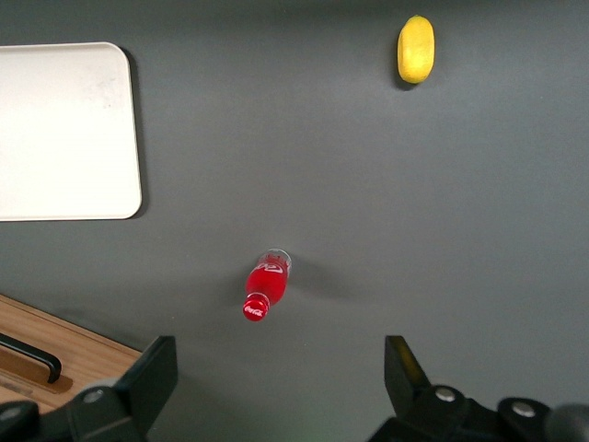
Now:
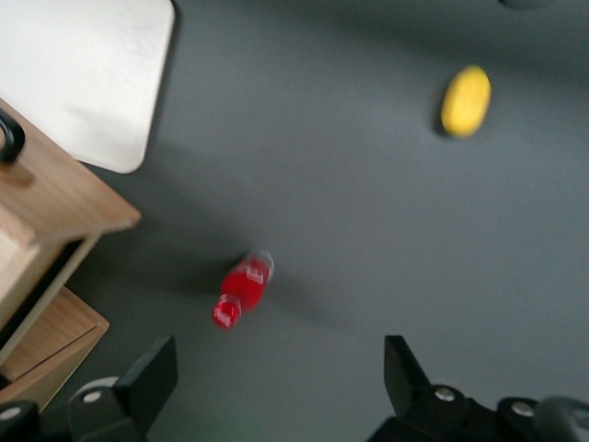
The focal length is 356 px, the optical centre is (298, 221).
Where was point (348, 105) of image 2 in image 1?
[309, 89]
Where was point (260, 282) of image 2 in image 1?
[280, 271]
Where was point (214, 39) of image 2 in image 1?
[171, 70]
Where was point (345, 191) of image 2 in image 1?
[333, 168]
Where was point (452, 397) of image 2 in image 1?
on the gripper
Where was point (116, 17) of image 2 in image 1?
[78, 80]
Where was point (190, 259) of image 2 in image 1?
[212, 276]
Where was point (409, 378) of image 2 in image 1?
on the gripper
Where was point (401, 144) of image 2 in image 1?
[370, 108]
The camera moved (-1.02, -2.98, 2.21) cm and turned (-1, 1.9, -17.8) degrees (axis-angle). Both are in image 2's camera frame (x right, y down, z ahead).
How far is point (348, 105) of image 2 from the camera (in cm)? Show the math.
Match in image 1: (309, 89)
Lens distortion: small
Without the rotation = (309, 89) rotated by (1, -1.9, 17.8) degrees = (338, 90)
Disparity in y = 90 − 105 = -15 px
Pixels from centre = 90 − 221 = -131 px
Depth = (focal length × move down − pixels from centre × move ahead) ÷ disparity = (356 × (-2.98) − (-131) × 2.21) ÷ (-15) = (-1060.88 − (-289.51)) ÷ (-15) = -771.37 ÷ (-15) = 51.4 cm
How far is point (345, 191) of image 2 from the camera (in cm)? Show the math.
Match in image 1: (333, 168)
Lens distortion: small
Without the rotation = (333, 168) rotated by (1, -1.9, 17.8) degrees = (337, 173)
Disparity in y = 173 − 191 = -18 px
Pixels from centre = 173 − 221 = -48 px
Depth = (focal length × move down − pixels from centre × move ahead) ÷ disparity = (356 × (-2.98) − (-48) × 2.21) ÷ (-18) = (-1060.88 − (-106.08)) ÷ (-18) = -954.8 ÷ (-18) = 53.0 cm
